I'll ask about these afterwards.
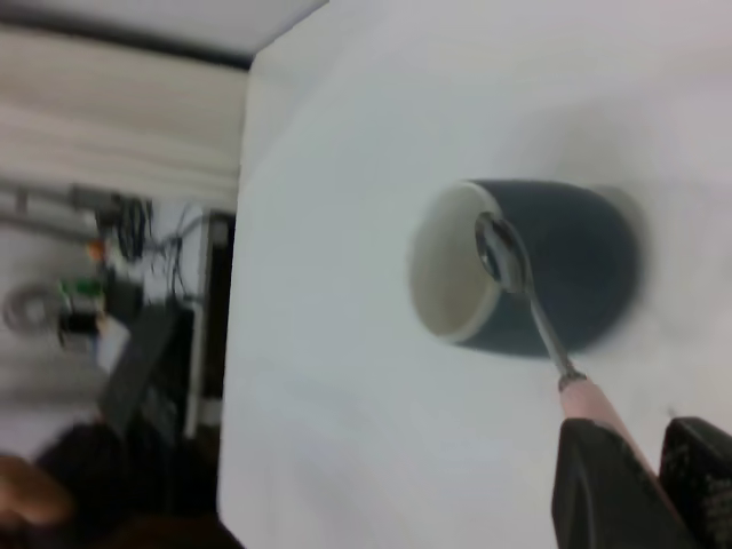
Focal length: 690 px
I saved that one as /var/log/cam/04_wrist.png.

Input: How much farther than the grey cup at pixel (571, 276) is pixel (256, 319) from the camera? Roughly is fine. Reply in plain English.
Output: Subtracting the depth of the grey cup at pixel (571, 276) from that of pixel (256, 319) gives 50 centimeters.
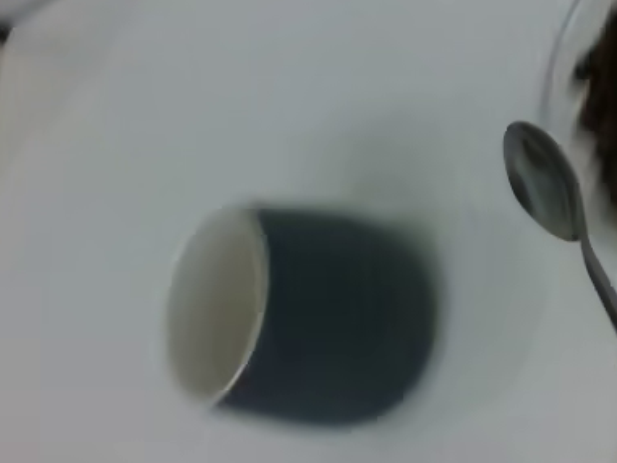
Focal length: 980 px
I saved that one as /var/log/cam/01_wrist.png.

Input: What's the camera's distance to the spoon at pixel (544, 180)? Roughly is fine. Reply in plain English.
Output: The spoon at pixel (544, 180) sits 20 centimeters from the camera.
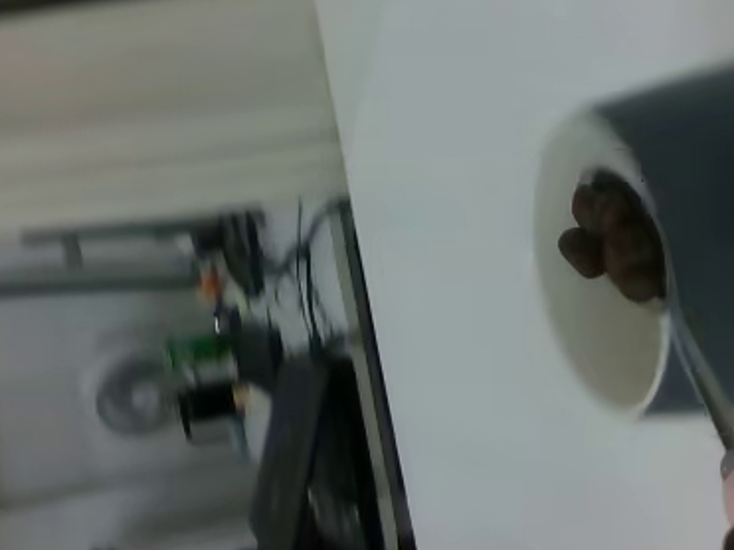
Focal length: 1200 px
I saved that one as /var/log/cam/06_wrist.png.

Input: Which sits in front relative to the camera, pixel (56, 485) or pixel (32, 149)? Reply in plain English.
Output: Of pixel (56, 485) and pixel (32, 149), nearest the camera position is pixel (32, 149).
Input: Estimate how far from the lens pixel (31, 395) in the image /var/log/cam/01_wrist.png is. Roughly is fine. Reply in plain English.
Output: The camera is separated from pixel (31, 395) in the image /var/log/cam/01_wrist.png by 76 centimeters.
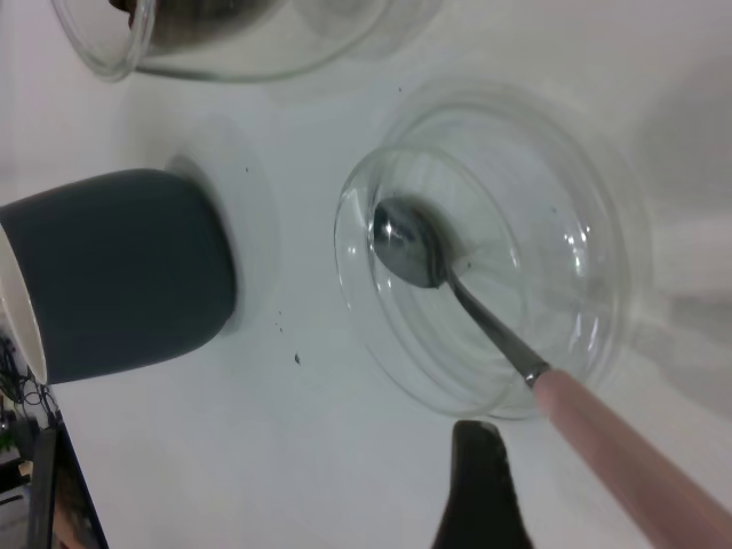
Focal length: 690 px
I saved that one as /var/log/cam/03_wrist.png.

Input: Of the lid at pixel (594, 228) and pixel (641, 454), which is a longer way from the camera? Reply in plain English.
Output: Depth comparison of the lid at pixel (594, 228) and pixel (641, 454): the farther is the lid at pixel (594, 228).
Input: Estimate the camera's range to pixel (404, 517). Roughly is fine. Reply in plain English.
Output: Pixel (404, 517) has a depth from the camera of 27 centimeters.
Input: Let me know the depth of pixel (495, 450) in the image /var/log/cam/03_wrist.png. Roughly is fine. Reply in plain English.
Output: Pixel (495, 450) in the image /var/log/cam/03_wrist.png appears at a camera distance of 11 centimeters.
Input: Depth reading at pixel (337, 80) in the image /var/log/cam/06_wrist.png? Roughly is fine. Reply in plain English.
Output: From the look of it, pixel (337, 80) in the image /var/log/cam/06_wrist.png is 87 centimeters from the camera.
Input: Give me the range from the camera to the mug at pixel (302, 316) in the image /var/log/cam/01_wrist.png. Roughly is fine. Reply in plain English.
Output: The distance from the camera to the mug at pixel (302, 316) in the image /var/log/cam/01_wrist.png comes out to 37 centimeters.
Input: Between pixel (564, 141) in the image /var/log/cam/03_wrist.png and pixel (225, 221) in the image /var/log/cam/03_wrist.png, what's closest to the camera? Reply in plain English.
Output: Looking at pixel (564, 141) in the image /var/log/cam/03_wrist.png and pixel (225, 221) in the image /var/log/cam/03_wrist.png, what sits nearer the lens is pixel (564, 141) in the image /var/log/cam/03_wrist.png.
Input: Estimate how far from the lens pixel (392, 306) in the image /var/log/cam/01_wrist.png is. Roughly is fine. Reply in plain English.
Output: The camera is separated from pixel (392, 306) in the image /var/log/cam/01_wrist.png by 39 centimeters.
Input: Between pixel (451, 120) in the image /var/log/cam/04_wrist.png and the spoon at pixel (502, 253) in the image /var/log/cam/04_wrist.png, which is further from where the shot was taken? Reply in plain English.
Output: Of the spoon at pixel (502, 253) in the image /var/log/cam/04_wrist.png and pixel (451, 120) in the image /var/log/cam/04_wrist.png, the more distant from the viewpoint is pixel (451, 120) in the image /var/log/cam/04_wrist.png.
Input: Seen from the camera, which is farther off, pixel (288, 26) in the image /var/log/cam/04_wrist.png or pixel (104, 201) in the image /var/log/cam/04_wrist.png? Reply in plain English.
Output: Comparing how far pixel (288, 26) in the image /var/log/cam/04_wrist.png and pixel (104, 201) in the image /var/log/cam/04_wrist.png are from the camera, the farther is pixel (104, 201) in the image /var/log/cam/04_wrist.png.
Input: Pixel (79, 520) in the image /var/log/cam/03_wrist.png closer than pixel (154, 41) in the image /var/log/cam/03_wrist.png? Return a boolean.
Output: false
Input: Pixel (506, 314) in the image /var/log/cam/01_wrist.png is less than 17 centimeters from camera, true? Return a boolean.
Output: false
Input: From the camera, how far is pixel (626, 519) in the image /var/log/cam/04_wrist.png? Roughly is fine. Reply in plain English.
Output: Seen from the camera, pixel (626, 519) in the image /var/log/cam/04_wrist.png lies at a depth of 9 centimeters.
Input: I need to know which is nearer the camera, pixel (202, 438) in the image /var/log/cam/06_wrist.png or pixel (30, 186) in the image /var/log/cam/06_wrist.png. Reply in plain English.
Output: Checking pixel (202, 438) in the image /var/log/cam/06_wrist.png against pixel (30, 186) in the image /var/log/cam/06_wrist.png, the one with less depth is pixel (30, 186) in the image /var/log/cam/06_wrist.png.
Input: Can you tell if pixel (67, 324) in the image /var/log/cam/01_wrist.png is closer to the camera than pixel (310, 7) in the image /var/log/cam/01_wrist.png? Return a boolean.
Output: false
